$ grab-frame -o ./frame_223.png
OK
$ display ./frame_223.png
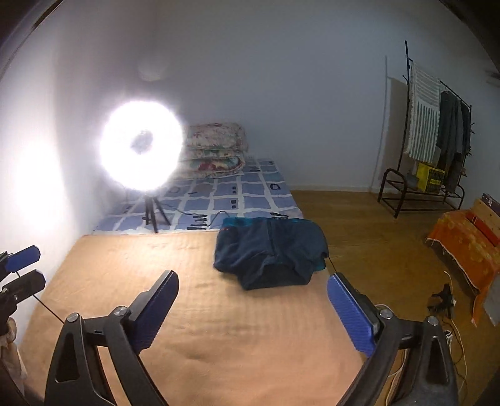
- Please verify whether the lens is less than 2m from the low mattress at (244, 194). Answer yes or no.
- Yes
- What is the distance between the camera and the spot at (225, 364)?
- 0.302m
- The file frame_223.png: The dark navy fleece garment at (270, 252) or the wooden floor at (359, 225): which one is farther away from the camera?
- The wooden floor
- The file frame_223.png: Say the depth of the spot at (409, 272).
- 0.858m
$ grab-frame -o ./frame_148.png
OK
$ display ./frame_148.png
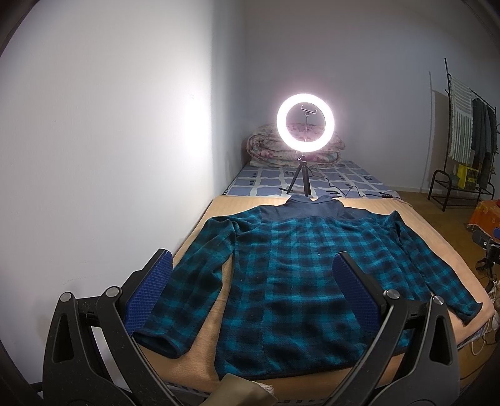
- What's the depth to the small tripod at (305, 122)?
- 0.772m
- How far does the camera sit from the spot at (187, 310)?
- 0.339m
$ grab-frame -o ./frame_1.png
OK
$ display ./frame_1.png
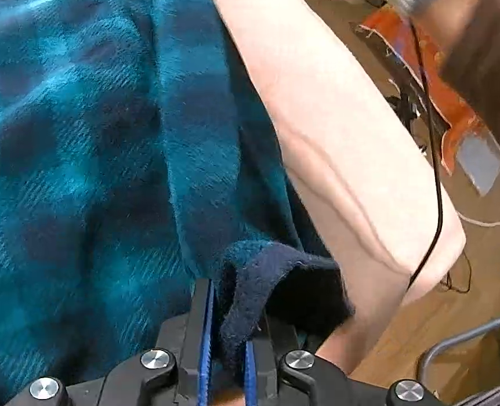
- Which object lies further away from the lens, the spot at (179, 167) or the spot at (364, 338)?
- The spot at (364, 338)
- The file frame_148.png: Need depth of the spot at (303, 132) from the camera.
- 0.779m
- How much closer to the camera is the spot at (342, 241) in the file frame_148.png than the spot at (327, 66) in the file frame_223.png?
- 0.788m
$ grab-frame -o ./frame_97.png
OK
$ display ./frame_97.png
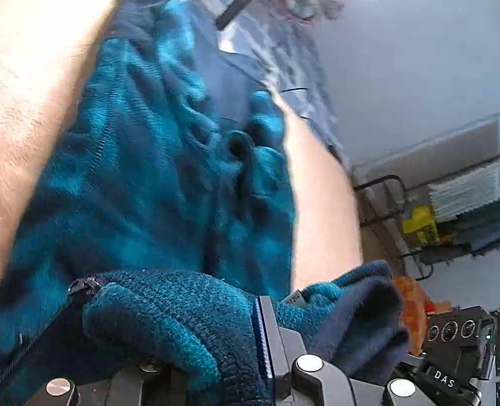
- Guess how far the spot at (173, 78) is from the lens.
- 0.238m
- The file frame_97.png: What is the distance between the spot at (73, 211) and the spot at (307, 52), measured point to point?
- 1.245m
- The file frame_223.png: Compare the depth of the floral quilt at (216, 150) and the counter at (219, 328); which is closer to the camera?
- The counter
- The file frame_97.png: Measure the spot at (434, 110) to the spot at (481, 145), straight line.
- 0.736m
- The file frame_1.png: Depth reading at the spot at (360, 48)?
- 1.740m
